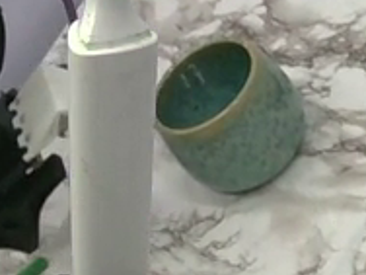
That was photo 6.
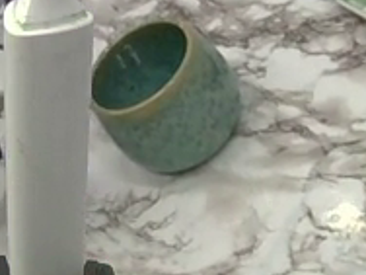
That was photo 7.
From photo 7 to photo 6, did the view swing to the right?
no
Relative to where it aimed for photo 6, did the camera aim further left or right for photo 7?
right
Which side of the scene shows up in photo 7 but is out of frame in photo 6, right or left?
right
